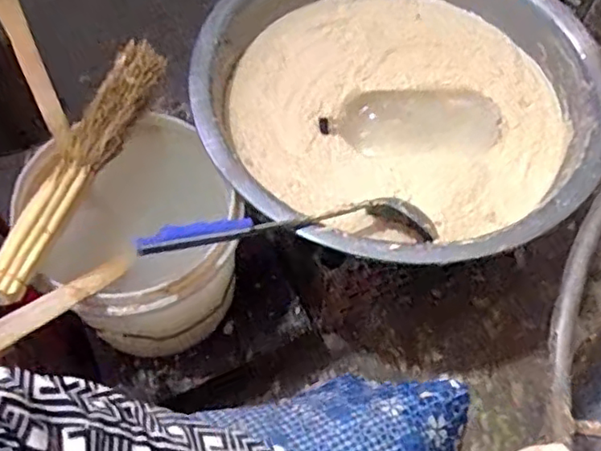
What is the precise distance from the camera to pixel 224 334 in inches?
35.01

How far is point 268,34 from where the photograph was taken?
88.8 centimetres

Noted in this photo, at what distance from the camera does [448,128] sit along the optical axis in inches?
32.23

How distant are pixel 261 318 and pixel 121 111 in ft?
1.172

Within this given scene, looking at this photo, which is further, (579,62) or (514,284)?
(514,284)

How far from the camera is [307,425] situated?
487 millimetres

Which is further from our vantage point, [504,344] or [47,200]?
[504,344]

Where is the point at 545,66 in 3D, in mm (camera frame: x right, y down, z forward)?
(351, -228, 886)

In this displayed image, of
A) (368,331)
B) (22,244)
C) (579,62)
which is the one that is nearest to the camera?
(22,244)

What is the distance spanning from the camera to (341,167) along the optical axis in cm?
80.5

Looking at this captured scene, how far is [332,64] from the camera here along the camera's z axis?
34.66 inches

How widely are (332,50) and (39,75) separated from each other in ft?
1.292

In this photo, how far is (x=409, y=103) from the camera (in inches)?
32.47

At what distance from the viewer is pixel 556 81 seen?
85.7 centimetres

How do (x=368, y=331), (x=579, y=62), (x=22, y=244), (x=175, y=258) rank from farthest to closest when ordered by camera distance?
(x=368, y=331)
(x=579, y=62)
(x=175, y=258)
(x=22, y=244)

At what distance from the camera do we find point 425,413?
514 millimetres

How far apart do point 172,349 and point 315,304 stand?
0.205 metres

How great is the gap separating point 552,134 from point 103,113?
1.917 ft

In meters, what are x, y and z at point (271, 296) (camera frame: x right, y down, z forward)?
(-0.042, 0.104, 0.910)

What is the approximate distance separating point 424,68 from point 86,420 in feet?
2.351

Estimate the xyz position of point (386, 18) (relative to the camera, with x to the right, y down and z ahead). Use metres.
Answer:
(0.129, -0.309, 0.930)

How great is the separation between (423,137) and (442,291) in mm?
338
